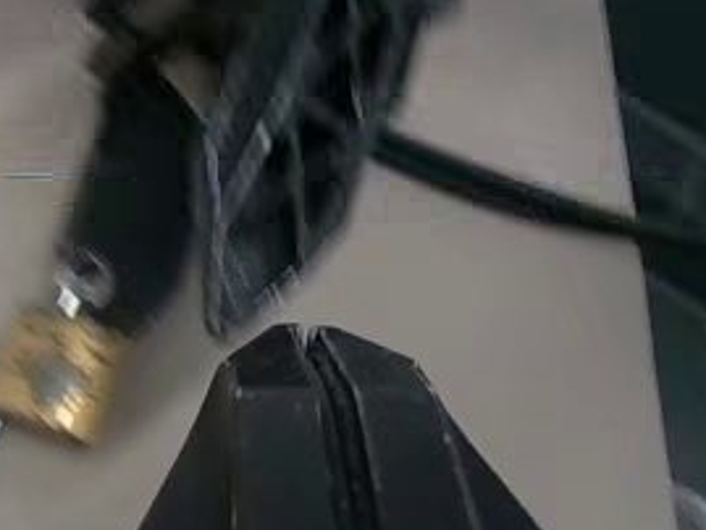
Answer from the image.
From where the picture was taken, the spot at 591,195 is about 31.4cm away.
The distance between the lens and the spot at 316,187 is 17.9cm.
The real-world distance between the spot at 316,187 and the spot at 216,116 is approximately 2.2cm.
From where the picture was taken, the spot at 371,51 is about 19.4cm away.
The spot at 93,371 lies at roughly 21.0cm from the camera.
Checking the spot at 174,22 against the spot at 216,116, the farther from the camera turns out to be the spot at 174,22.
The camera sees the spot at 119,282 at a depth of 21.3cm.
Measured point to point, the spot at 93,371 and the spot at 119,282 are 1.9cm apart.
